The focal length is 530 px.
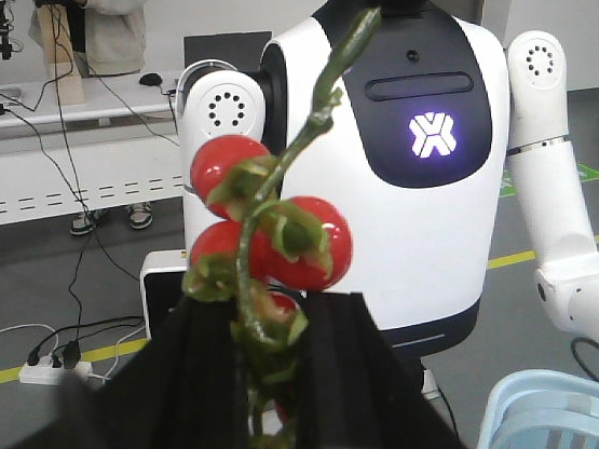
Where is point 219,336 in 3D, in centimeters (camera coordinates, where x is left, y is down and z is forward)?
(1.5, 2.1, 10.1)

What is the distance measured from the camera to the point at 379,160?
1.952ft

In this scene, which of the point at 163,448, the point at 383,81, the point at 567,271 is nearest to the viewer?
the point at 163,448

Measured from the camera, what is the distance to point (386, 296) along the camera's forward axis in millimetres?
668

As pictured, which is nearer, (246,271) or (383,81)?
(246,271)

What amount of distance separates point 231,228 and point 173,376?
1.30 inches

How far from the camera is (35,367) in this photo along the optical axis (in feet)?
5.86

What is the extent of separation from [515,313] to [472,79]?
1730 millimetres

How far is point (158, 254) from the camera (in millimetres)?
1867

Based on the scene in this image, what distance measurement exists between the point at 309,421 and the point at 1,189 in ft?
7.06

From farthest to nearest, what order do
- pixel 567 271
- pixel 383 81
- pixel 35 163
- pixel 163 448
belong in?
pixel 35 163, pixel 567 271, pixel 383 81, pixel 163 448

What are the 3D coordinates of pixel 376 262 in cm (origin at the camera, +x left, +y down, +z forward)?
(-9.0, 4.5, 64.3)

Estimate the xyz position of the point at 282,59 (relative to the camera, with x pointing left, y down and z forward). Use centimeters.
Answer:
(2.0, -19.3, 61.3)

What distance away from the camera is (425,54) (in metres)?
0.63

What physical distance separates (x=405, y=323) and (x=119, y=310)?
65.16 inches

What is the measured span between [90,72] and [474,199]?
209.5cm

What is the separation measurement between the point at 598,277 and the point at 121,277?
1956 millimetres

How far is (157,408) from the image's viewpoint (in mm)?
83

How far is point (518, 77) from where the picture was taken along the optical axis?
2.354 feet

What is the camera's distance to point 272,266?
0.11 m

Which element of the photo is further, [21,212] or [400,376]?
[21,212]

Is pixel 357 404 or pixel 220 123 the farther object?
pixel 220 123

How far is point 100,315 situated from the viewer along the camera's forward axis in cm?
207.4
